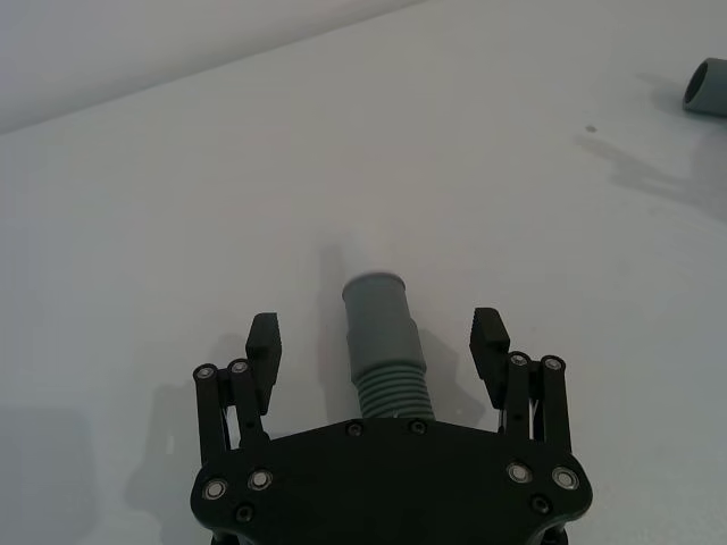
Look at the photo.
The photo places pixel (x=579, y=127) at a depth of 27.5 centimeters.
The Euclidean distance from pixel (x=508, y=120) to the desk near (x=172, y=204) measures 20.9 centimeters.
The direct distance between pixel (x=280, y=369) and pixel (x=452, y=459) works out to 10.0 centimeters.
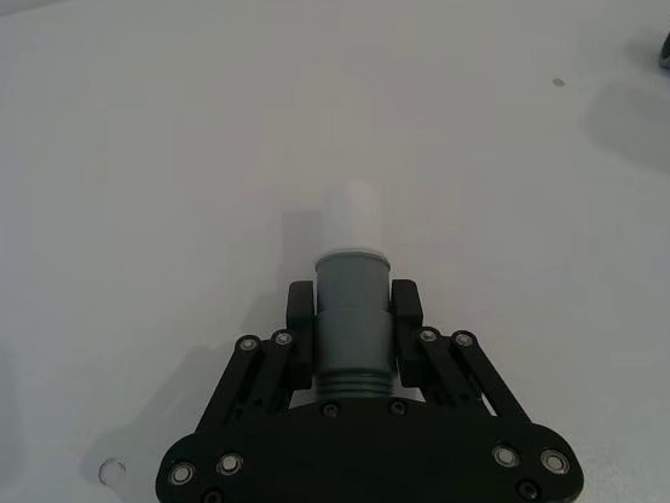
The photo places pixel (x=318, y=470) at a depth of 9.4 centimeters.
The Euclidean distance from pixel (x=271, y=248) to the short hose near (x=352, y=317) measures 6.1 centimeters.
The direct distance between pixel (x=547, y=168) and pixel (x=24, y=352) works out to 23.1 centimeters.
